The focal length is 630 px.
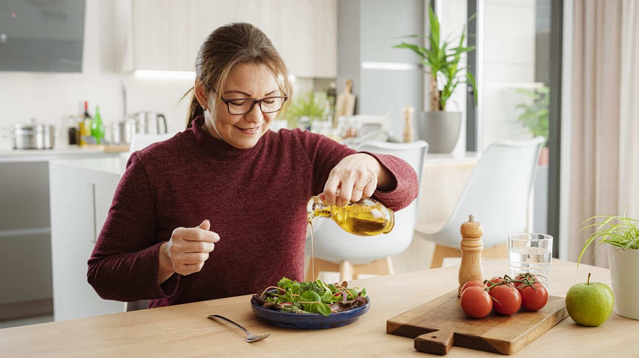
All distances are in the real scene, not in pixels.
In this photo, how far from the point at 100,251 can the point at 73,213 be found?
4.13ft

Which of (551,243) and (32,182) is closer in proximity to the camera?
(551,243)

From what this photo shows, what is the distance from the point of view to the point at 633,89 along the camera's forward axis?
328cm

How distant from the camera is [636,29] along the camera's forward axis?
323 centimetres

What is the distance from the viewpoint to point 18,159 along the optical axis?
12.5 feet

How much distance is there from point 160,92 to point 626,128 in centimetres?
322

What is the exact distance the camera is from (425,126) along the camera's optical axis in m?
3.41

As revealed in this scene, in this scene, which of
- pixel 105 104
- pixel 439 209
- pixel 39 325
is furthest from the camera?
pixel 105 104

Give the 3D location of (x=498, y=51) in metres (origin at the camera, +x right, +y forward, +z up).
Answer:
(1.31, 4.63, 0.93)

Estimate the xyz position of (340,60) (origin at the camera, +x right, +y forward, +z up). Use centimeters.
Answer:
(17, 523, 97)

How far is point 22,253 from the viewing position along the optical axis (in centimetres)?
384

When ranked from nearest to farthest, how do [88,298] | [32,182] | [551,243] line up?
[551,243] < [88,298] < [32,182]

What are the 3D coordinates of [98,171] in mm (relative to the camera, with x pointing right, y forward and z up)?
(-771, 2213, 25)

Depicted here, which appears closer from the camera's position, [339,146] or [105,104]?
[339,146]

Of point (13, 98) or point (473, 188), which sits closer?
point (473, 188)

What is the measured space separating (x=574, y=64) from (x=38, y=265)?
341cm

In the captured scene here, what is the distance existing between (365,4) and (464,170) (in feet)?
7.40

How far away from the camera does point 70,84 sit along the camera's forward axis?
14.9ft

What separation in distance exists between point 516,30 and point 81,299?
132 inches

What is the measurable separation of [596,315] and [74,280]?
208 centimetres

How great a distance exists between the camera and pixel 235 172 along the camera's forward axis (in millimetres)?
1501

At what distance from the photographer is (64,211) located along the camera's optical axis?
2648 millimetres

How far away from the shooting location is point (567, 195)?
3836 millimetres
